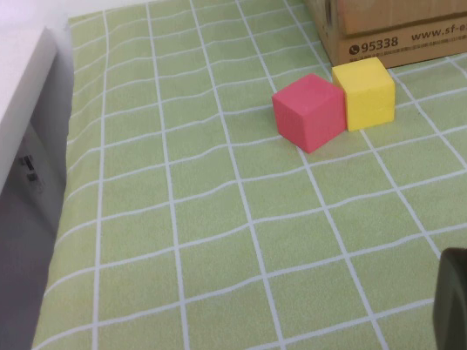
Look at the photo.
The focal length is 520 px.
Q1. From this vantage point, how far off is the yellow cube in cm? Round it. Write numbers in words.
A1. thirty-seven centimetres

Q2. open gripper how much for the yellow cube in cm? Round it. Write numbers in words.
A2. three centimetres

